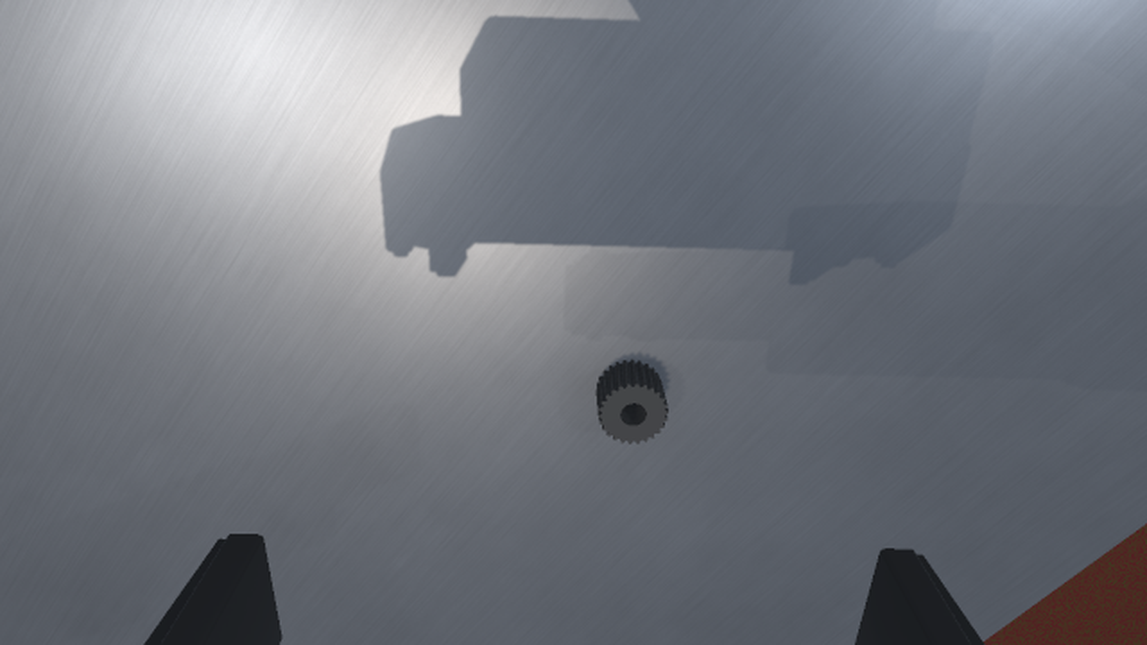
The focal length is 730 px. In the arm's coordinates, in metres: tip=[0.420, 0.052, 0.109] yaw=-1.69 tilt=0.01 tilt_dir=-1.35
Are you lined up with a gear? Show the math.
Gear: pixel (628, 389)
Spot straight below the gripper: (566, 306)
Gap right in the picture ≈ 0.020 m
Gap up in the picture ≈ -0.021 m
Picture right, in the arm's axes = (cos(yaw), sin(yaw)) = (cos(-1.69), sin(-1.69)) = (-0.119, -0.993)
Picture up, in the arm's axes = (-sin(yaw), cos(yaw)) = (0.993, -0.119)
Move = gap right × picture right + gap up × picture up = 0.020 × (-0.119, -0.993) + (-0.021) × (0.993, -0.119) = (-0.023, -0.017) m
New position = tip + move = (0.420, 0.052) + (-0.023, -0.017) = (0.397, 0.035) m
Distance to move = √((-0.023)² + (-0.017)²) = 0.029 m
Lined up (within 0.02 m)? 0.029 ≥ 0.02, so no
